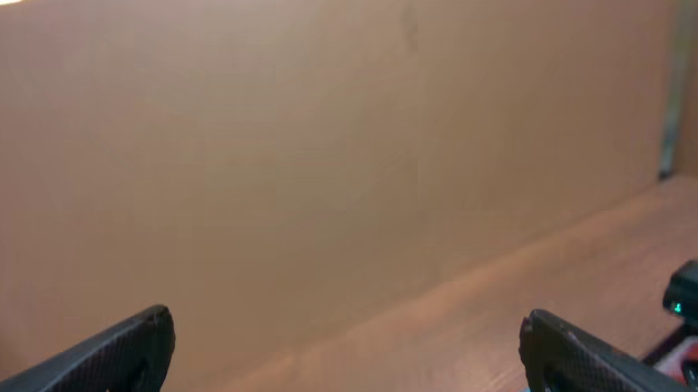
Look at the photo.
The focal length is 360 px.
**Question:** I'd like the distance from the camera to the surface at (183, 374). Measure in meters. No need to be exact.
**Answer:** ~0.75 meters

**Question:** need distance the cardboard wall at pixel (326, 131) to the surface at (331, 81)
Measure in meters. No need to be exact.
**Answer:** ~0.09 meters

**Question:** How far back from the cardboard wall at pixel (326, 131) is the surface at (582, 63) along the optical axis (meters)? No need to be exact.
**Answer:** ~0.11 meters

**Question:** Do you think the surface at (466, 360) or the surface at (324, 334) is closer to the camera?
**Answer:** the surface at (466, 360)

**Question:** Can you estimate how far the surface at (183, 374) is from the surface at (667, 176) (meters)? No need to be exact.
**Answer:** ~1.30 meters

